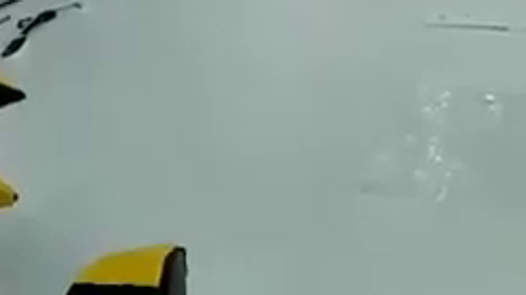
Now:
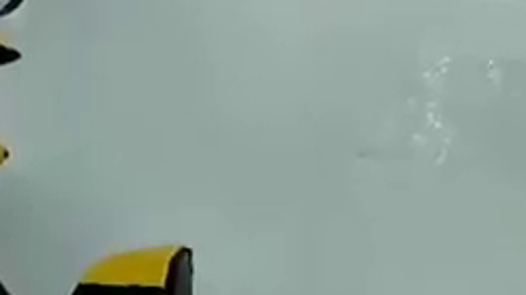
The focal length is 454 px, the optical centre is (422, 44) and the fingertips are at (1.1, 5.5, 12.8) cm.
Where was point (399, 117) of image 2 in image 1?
[397, 152]
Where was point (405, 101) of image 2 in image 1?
[403, 136]
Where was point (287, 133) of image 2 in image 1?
[287, 170]
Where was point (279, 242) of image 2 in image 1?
[278, 273]
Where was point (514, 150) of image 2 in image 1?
[514, 182]
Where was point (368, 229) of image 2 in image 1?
[369, 263]
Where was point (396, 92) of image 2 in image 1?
[394, 128]
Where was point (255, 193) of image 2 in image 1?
[255, 227]
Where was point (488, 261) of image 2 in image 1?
[489, 291]
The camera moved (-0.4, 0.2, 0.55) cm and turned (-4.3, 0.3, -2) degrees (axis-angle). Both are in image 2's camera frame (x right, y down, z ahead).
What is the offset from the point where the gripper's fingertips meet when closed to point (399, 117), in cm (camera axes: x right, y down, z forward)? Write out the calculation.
Match in image 1: (397, 152)
Lens distortion: small
With the camera's turn undone = (397, 152) rotated by (4.3, -0.3, 2) degrees = (392, 116)
Parallax in x = 392 − 399 = -7 px, too small to triangulate
Depth ≈ 35.2 cm
Right of the camera = (x − centre x) × depth ÷ focal length = (399 − 422) × 35.2 ÷ 454 = -1.8 cm
Down from the camera = (y − centre y) × depth ÷ focal length = (117 − 44) × 35.2 ÷ 454 = 5.7 cm
Offset = (right, down, depth) − fingertips = (-1.8, 5.7, 35.2) − (1.1, 5.5, 12.8) = (-2.9, 0.2, 22.4) cm
Between the fingers? no
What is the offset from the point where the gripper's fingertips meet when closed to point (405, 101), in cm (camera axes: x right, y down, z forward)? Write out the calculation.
Match in image 1: (403, 136)
Lens distortion: small
With the camera's turn undone = (403, 136) rotated by (4.3, -0.3, 2) degrees = (398, 100)
Parallax in x = 398 − 405 = -7 px, too small to triangulate
Depth ≈ 37.5 cm
Right of the camera = (x − centre x) × depth ÷ focal length = (405 − 422) × 37.5 ÷ 454 = -1.4 cm
Down from the camera = (y − centre y) × depth ÷ focal length = (101 − 44) × 37.5 ÷ 454 = 4.7 cm
Offset = (right, down, depth) − fingertips = (-1.4, 4.7, 37.5) − (1.1, 5.5, 12.8) = (-2.5, -0.8, 24.7) cm
Between the fingers? no
